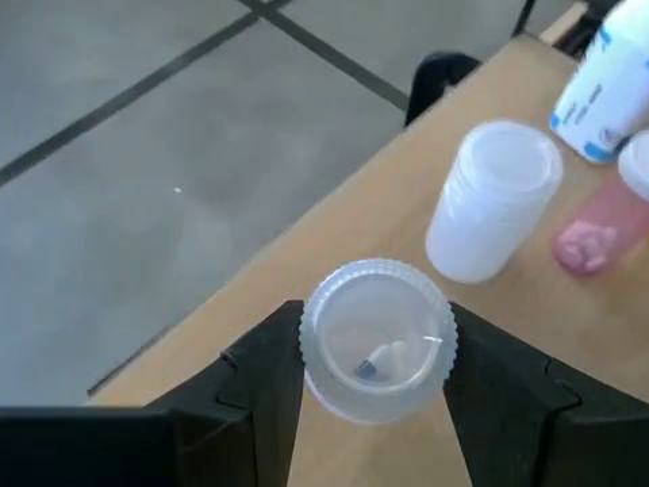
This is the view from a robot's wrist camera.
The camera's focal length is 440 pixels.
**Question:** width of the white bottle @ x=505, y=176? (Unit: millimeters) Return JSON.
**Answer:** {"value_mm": 32}

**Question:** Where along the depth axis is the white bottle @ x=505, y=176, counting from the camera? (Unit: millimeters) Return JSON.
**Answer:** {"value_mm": 133}

